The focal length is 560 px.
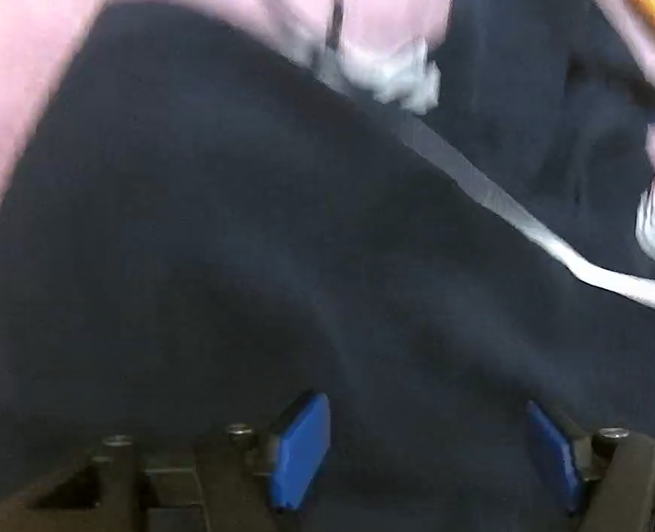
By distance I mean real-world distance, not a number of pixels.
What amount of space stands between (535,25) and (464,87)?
11.8cm

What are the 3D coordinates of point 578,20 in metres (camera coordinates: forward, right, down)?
(0.411, 0.205, -0.212)

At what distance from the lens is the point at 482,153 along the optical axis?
0.322 m

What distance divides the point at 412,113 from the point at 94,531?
29.3cm

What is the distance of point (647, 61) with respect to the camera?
55.6cm

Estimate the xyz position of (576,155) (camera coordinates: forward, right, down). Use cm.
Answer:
(34.3, 16.3, -7.5)

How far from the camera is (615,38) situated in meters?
0.433

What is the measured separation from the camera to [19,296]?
0.179 m

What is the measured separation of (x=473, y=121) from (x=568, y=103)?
0.099 m

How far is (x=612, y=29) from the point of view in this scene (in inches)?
17.25

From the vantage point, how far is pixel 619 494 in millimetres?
70

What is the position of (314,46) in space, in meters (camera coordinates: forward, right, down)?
(0.342, -0.012, -0.140)

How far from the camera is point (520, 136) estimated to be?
33.6cm

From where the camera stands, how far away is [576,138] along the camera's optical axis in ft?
1.159

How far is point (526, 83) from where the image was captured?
1.178ft
